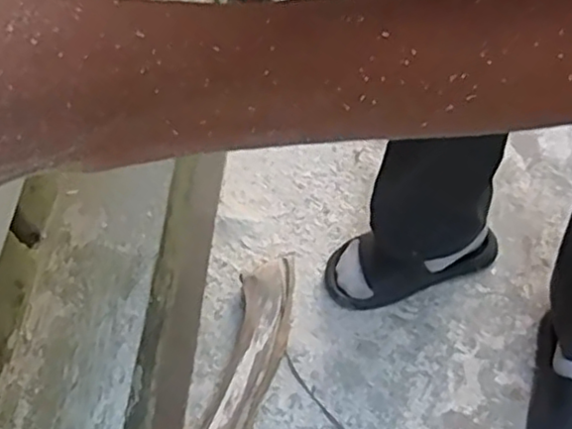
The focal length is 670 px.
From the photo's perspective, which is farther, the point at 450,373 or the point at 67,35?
the point at 450,373

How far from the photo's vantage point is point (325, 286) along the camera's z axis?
1057mm

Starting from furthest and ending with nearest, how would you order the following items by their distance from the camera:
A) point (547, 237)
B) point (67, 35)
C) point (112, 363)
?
point (547, 237), point (112, 363), point (67, 35)

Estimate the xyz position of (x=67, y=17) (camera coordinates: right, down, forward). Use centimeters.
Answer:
(-5.5, -5.0, 17.2)

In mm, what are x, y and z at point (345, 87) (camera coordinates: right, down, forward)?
(18, -38, 204)

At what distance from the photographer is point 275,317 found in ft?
3.36

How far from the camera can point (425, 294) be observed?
104.4 centimetres

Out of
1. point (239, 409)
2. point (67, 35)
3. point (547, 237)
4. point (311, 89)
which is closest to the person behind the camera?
point (67, 35)

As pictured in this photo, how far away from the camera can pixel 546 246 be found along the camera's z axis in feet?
3.51

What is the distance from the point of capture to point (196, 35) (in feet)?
0.60

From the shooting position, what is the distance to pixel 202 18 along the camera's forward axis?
0.18 m

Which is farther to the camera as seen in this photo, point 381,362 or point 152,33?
point 381,362

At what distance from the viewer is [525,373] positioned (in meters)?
0.98

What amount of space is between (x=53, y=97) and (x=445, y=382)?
0.90 metres

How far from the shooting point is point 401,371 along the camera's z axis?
0.99m

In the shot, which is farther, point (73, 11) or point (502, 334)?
point (502, 334)

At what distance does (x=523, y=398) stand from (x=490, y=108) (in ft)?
2.75

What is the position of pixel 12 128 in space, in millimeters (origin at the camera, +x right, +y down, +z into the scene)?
(-71, -22, 178)

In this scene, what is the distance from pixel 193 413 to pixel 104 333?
496mm

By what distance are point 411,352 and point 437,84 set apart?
840 mm

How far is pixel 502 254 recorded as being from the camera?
1068 mm

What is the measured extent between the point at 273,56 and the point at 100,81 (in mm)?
48

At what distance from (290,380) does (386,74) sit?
0.82 meters
